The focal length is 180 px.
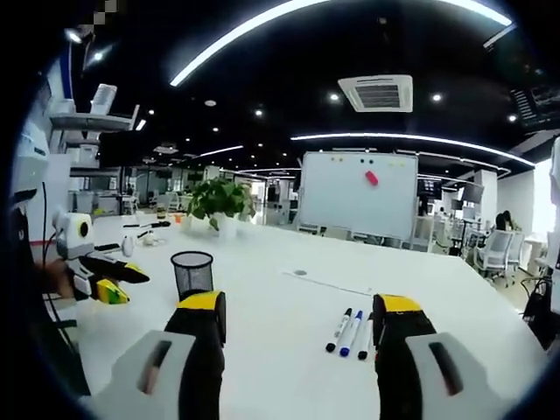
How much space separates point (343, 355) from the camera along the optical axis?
213 millimetres

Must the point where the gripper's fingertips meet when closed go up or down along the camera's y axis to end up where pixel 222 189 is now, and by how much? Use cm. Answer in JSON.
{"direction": "up", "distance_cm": 17.0}

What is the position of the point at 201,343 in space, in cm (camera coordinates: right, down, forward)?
(-3.8, 5.3, 5.5)

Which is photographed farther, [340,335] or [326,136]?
[326,136]

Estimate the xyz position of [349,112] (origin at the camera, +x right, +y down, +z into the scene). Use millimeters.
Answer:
(1039, -1897, 2943)

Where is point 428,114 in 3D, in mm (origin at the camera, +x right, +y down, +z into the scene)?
(2414, -1802, 2279)

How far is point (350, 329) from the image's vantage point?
0.27m

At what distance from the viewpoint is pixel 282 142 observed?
15.429 feet

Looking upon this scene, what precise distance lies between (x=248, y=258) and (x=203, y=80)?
9.729ft

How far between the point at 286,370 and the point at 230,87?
332.0 cm

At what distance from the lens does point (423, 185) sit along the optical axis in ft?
8.82

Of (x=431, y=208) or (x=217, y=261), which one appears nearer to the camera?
(x=217, y=261)

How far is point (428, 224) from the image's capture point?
81.06 inches

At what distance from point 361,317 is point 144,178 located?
6.56m

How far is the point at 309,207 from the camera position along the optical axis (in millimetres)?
1509

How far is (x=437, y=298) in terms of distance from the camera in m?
0.35

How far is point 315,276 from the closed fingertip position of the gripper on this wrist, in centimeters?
42.8

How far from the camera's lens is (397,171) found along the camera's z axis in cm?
113.6

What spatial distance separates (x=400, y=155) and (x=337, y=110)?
236.1cm

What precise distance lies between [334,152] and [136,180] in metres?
6.13

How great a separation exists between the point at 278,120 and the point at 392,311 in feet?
13.39

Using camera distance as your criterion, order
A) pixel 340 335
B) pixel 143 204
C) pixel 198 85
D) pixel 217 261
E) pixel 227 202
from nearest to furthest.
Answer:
1. pixel 340 335
2. pixel 217 261
3. pixel 227 202
4. pixel 198 85
5. pixel 143 204

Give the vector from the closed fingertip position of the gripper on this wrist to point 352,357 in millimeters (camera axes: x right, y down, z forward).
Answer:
(78, 161, 80)

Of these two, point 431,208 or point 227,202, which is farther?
point 431,208

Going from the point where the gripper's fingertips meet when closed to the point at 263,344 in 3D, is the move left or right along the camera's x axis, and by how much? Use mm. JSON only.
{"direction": "left", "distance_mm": 58}

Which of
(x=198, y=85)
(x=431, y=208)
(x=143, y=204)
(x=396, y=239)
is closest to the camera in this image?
(x=396, y=239)

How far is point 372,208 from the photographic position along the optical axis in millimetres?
1251
